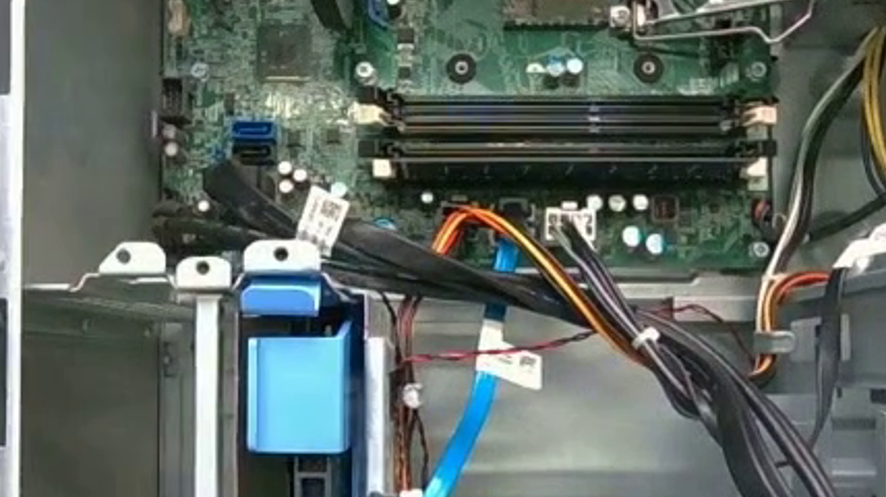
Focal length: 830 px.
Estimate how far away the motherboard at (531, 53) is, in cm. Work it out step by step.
True span ≈ 24.4 cm
Opposite edges: (164, 53), (771, 53)
Span in the image = 771 - 164 = 607 px
Depth = focal length * true span / span in the image = 830 * 24.4 / 607 = 33.4 cm
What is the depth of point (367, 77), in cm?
32.9
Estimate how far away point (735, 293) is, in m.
0.34
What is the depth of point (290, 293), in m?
0.18
